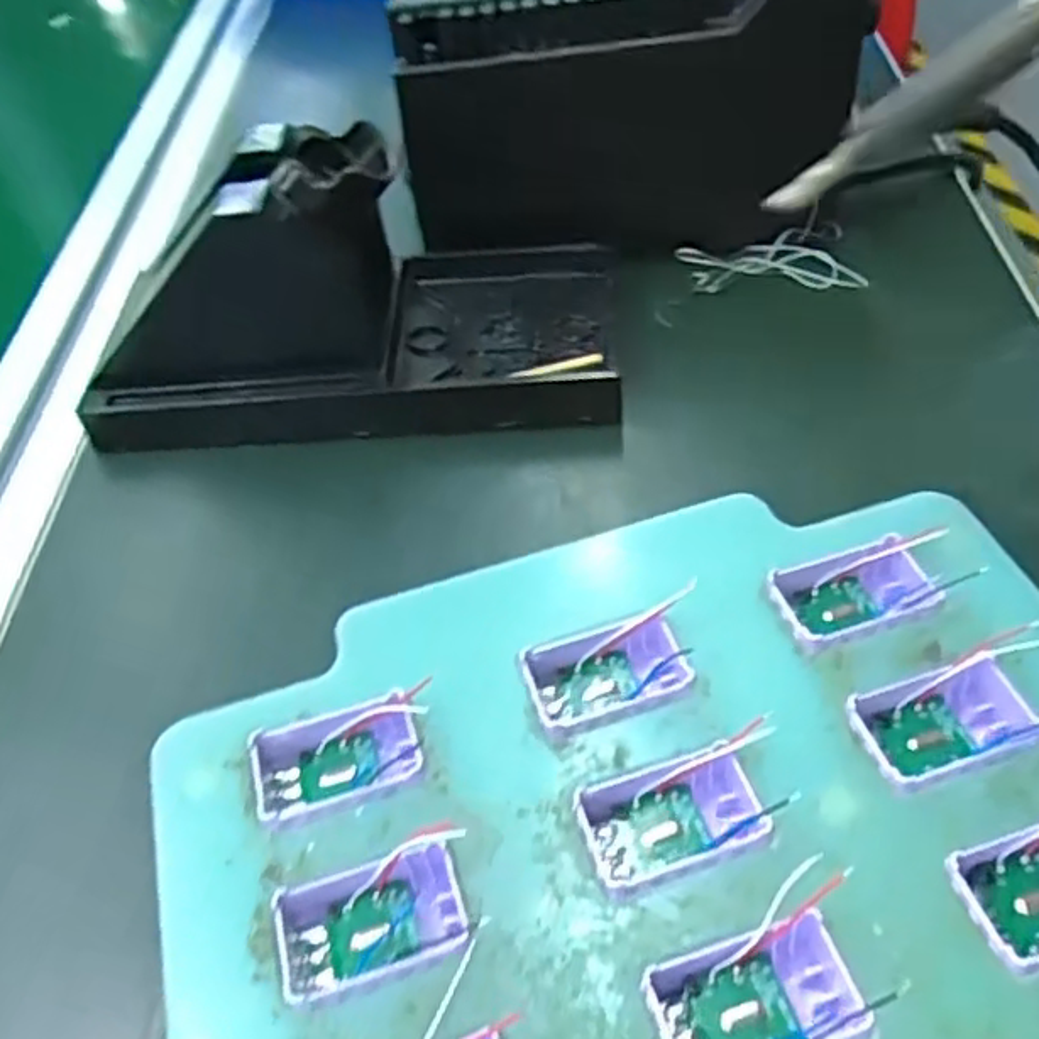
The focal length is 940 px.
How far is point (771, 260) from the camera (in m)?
0.309
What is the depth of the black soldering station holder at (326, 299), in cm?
27.8
